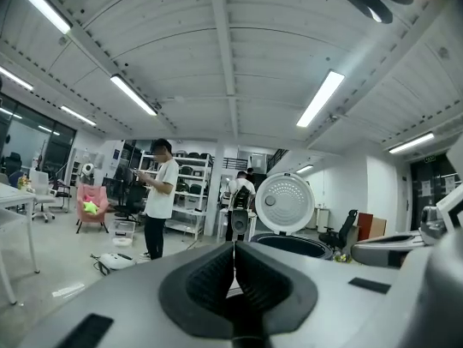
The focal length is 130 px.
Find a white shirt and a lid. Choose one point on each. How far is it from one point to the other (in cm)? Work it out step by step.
White shirt: at (158, 207), depth ≈ 121.0 cm
Lid: at (284, 201), depth ≈ 54.4 cm
Gap in the image plane ≈ 100.1 cm
Depth gap = 121.0 - 54.4 = 66.6 cm
Straight-line distance = √(gap in the image plane² + depth gap²) = √(100.1² + 66.6²) = 120.2 cm
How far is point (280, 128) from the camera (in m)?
2.916
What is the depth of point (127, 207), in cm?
250.9
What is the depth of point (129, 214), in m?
2.508
